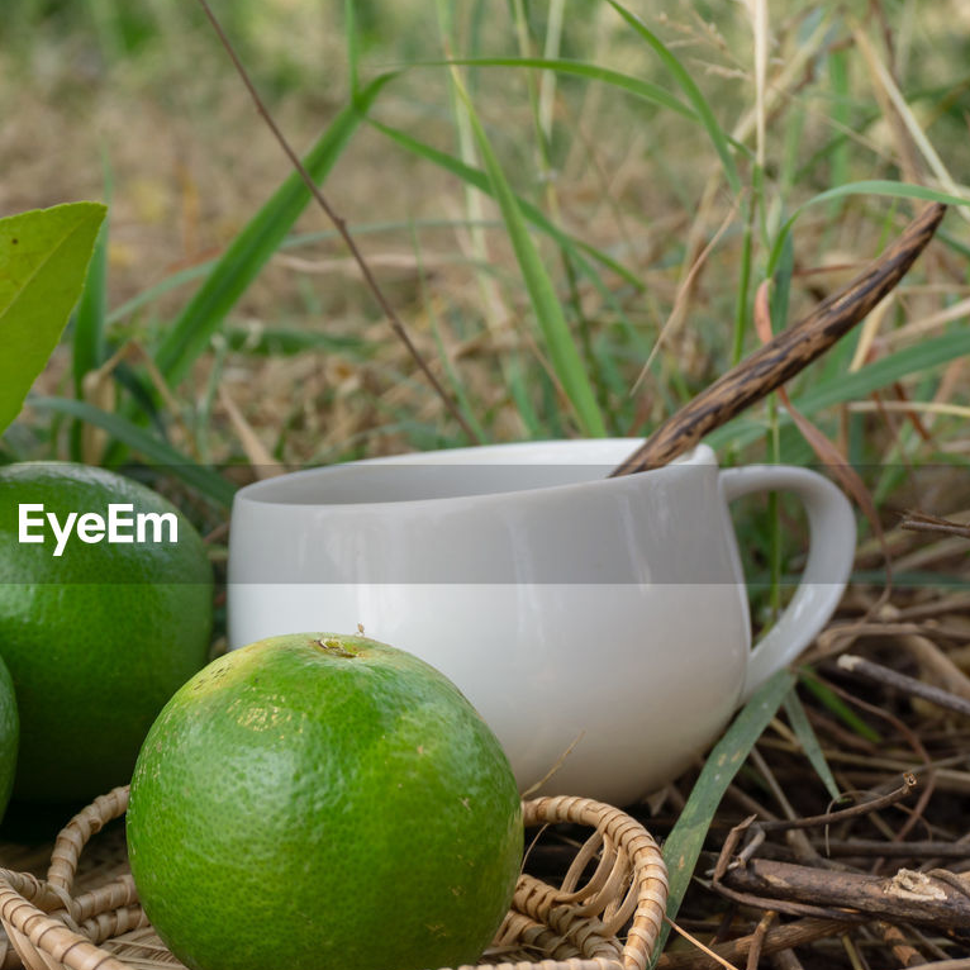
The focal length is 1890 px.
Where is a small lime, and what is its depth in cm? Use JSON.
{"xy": [322, 819], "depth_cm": 28.8}
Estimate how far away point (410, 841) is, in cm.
28.8
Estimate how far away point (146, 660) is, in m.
0.365
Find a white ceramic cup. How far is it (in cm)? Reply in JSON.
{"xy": [545, 590], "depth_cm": 34.2}
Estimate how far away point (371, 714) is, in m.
0.295
